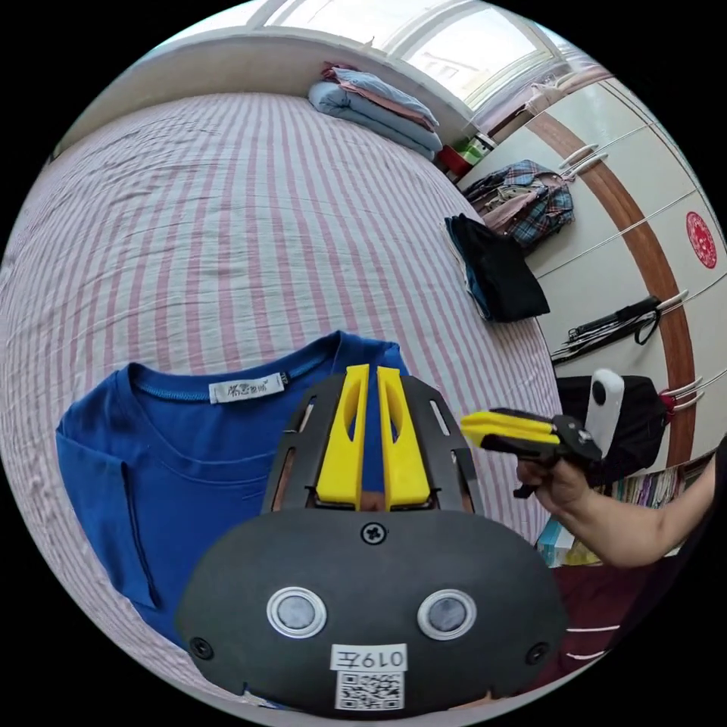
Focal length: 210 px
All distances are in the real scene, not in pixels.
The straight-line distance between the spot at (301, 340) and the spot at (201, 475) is 14in.
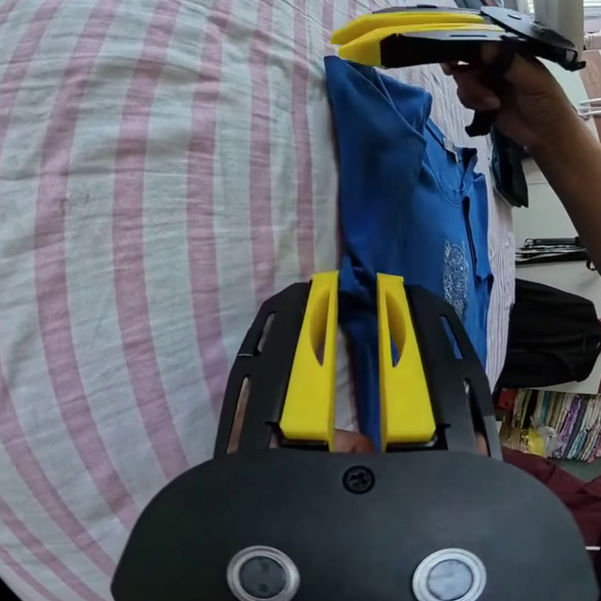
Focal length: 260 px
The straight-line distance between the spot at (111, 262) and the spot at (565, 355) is 153in.
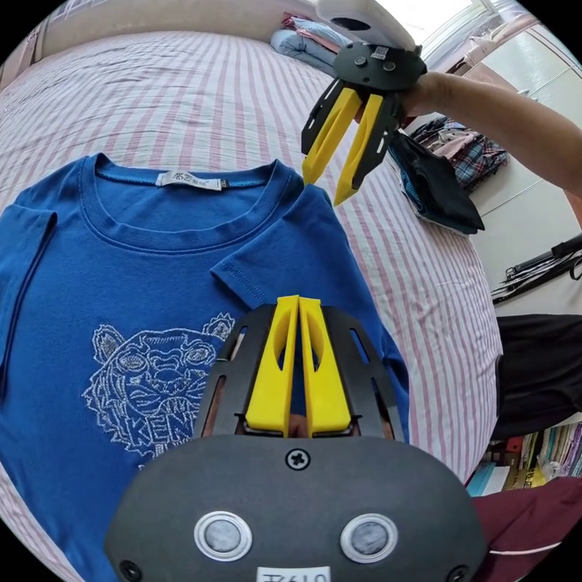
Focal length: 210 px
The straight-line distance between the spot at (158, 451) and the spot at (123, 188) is 19in.
